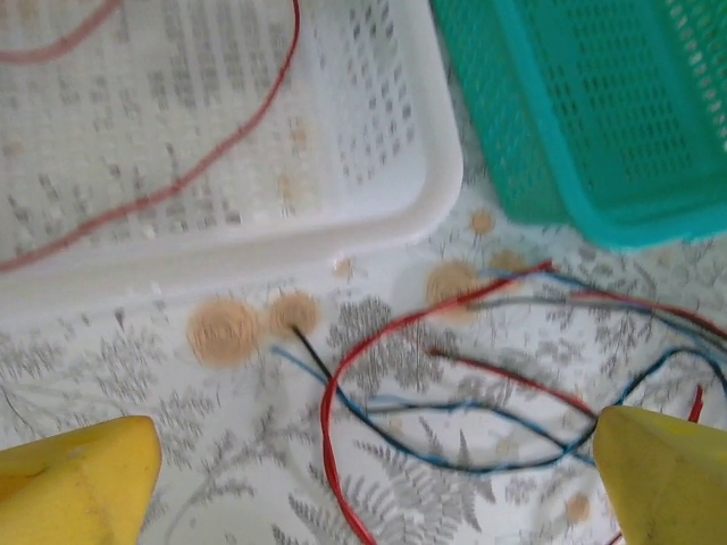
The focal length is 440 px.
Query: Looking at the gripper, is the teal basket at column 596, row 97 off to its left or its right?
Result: Right
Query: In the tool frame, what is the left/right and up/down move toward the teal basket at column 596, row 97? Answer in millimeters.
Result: Right: 175mm / up: 46mm
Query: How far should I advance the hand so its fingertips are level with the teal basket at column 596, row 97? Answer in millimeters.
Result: 298mm
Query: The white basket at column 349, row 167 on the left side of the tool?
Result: Yep
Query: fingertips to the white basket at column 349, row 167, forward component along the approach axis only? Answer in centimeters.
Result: 20.2cm
